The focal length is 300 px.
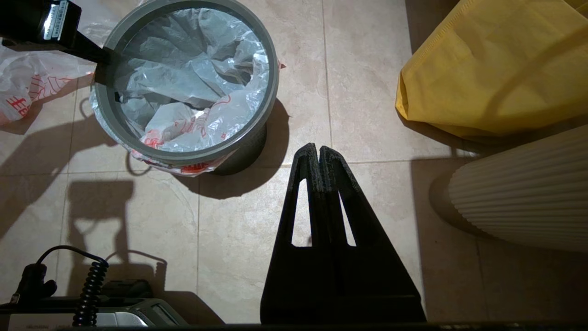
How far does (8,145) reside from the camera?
2.244 ft

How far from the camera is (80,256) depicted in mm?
644

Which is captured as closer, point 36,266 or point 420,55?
point 36,266

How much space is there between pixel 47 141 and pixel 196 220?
40.7 cm

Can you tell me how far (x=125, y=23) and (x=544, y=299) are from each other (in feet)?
3.16

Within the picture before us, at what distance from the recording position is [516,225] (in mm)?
447

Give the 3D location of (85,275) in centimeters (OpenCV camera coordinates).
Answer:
(-45.8, 24.5, 63.5)

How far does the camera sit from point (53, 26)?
1.109ft

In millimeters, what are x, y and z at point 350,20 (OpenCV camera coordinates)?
(141, -359, 733)

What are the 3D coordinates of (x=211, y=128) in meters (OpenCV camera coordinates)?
(-0.118, -0.051, 0.419)

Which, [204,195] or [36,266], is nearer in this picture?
[36,266]

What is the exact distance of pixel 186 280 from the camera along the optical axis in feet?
2.07

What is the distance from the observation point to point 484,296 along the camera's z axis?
0.62 m

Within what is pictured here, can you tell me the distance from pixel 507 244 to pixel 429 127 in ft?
1.02

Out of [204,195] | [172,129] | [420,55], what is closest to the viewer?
[172,129]

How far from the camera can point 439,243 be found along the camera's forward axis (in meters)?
0.64

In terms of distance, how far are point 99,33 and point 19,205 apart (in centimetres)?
43.6

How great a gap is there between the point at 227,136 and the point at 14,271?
631 mm

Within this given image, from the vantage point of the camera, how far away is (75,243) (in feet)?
2.13

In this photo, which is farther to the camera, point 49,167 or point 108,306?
point 49,167

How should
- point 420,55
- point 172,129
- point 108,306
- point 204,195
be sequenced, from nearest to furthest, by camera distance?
point 108,306, point 172,129, point 420,55, point 204,195

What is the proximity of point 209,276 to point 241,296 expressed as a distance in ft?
0.27

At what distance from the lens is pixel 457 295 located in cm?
62.0
